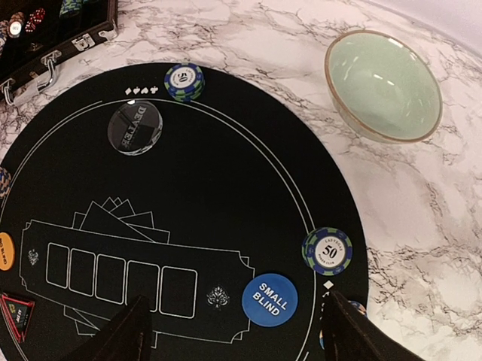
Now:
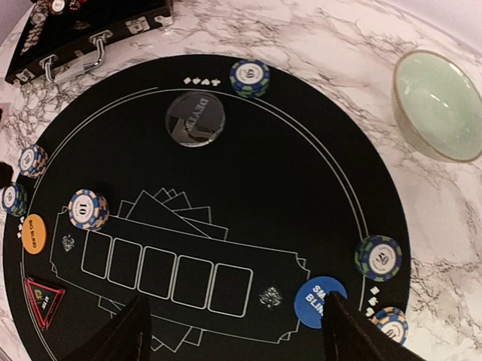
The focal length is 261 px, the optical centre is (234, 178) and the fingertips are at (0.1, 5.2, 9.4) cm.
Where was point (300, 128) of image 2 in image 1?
[236, 126]
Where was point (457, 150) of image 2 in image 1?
[408, 129]
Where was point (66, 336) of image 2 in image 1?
[41, 346]
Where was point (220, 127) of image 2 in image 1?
[157, 133]
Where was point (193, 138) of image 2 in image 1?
[134, 147]
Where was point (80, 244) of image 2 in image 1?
[43, 257]
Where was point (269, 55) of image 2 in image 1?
[206, 56]
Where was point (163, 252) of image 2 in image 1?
[113, 259]
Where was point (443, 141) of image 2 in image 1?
[391, 121]
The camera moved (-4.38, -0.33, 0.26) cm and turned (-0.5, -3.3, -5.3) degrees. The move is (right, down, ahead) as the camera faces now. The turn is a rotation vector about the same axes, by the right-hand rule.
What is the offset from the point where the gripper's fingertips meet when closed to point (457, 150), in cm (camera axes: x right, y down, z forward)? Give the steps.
Match in image 1: (408, 129)
Lens distortion: too large to triangulate
Estimated depth ≈ 18.4 cm
Right of the camera ≈ 21.3 cm
Down from the camera ≈ -2.7 cm
From the fingertips = (right, down, depth) - fingertips = (21.3, -2.7, 18.4) - (0.1, 5.2, 9.4) = (21.2, -7.9, 9.0) cm
If I closed now, would that point be between the fingertips? no
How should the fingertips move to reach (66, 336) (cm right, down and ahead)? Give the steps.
Match in image 1: (41, 346)
Lens distortion: too large to triangulate
Estimated depth ≈ 21.6 cm
Right of the camera ≈ -19.2 cm
Down from the camera ≈ 18.0 cm
From the fingertips = (right, down, depth) - fingertips = (-19.2, 18.0, 21.6) - (0.1, 5.2, 9.4) = (-19.3, 12.8, 12.2) cm
If I closed now, would that point be between the fingertips? no
